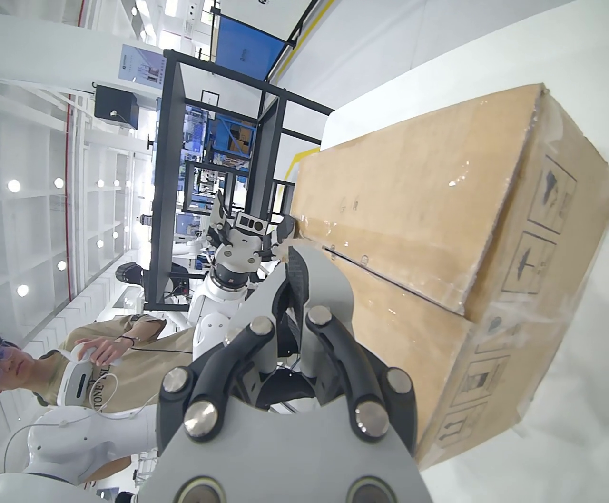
Tell me the distance from the viewpoint to point (x=543, y=156). (in cm) Return JSON. -> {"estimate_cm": 10.1}
Can you tell how far point (x=546, y=257) is from the camera (cm)? Return JSON. -> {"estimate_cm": 12.4}
Could you figure out which of point (x=80, y=234) and point (x=473, y=459) is farther away? Return JSON. -> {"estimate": "point (x=80, y=234)"}
camera to point (x=403, y=30) distance pls
(in cm) Return JSON. -> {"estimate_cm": 106.1}
point (x=167, y=116) or point (x=335, y=186) nearer to camera
Return JSON. -> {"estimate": "point (x=335, y=186)"}
